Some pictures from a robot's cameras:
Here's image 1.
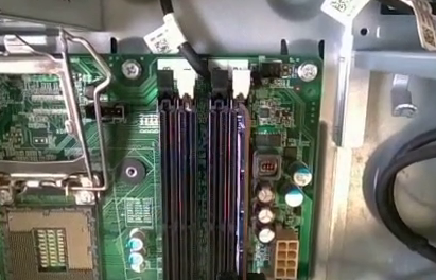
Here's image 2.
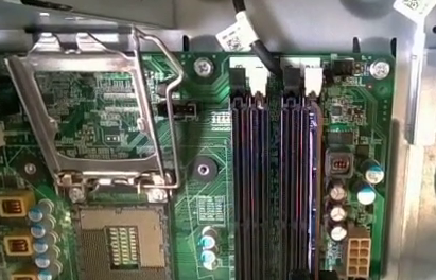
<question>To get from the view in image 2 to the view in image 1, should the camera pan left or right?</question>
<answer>right</answer>
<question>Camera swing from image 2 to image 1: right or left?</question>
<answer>right</answer>
